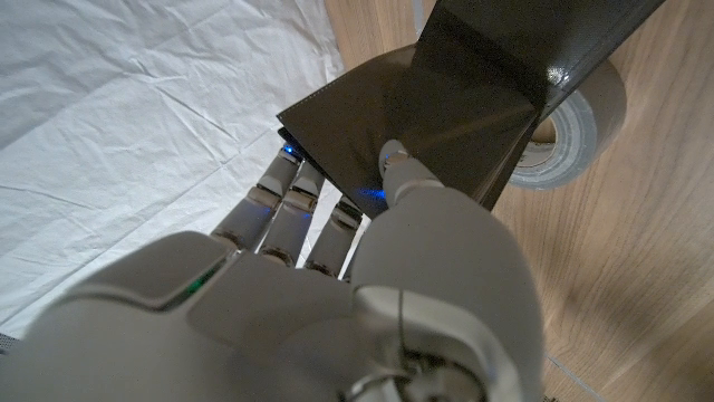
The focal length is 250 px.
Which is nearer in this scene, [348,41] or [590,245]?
[590,245]

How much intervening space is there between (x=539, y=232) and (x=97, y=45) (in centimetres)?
71.7

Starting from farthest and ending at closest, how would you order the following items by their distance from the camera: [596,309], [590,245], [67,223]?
[67,223]
[596,309]
[590,245]

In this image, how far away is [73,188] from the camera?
0.421 meters

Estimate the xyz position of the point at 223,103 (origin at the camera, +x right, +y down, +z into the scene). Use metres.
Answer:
(-0.250, -0.187, 0.482)

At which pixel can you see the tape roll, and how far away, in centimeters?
[575,123], 21.5 centimeters

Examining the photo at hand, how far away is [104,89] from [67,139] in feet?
0.308

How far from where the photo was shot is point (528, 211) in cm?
37.7

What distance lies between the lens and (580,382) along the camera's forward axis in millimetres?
503

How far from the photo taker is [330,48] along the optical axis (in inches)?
21.64

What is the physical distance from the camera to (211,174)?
1.721 feet

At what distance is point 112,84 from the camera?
391 millimetres

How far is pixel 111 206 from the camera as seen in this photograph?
0.457 metres

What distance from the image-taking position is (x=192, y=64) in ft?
1.414

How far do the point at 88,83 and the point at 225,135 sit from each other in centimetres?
19.8

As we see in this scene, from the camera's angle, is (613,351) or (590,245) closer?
(590,245)

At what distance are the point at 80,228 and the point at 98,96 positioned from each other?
22.5cm

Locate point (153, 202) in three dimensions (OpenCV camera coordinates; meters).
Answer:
(-0.394, -0.008, 0.490)
